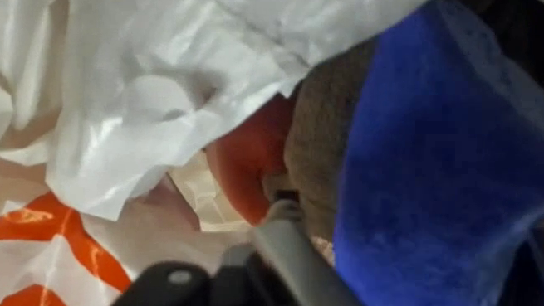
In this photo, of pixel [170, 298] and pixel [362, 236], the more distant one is pixel [362, 236].
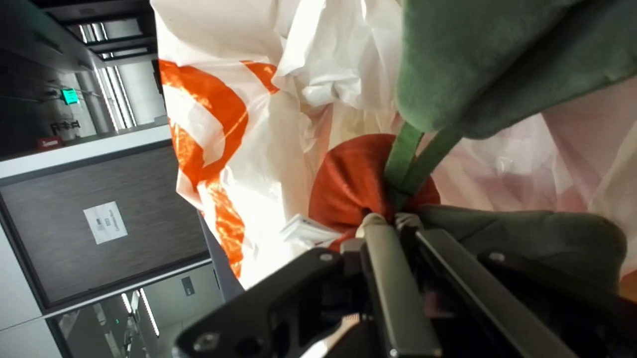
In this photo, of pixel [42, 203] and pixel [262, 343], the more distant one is pixel [42, 203].
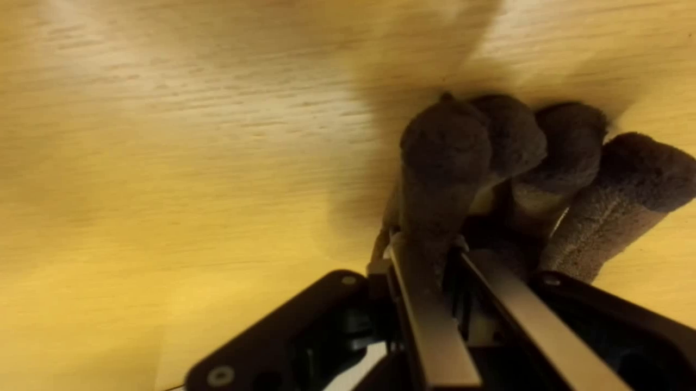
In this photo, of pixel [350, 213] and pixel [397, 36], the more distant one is pixel [350, 213].
